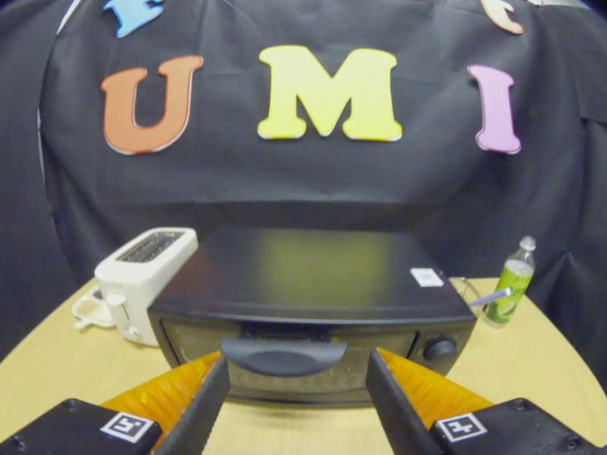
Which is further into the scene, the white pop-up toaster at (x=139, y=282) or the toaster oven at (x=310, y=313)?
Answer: the white pop-up toaster
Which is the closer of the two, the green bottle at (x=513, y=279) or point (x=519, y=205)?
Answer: the green bottle at (x=513, y=279)
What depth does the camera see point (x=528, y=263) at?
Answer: 0.380m
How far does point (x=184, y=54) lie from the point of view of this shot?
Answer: 0.595m
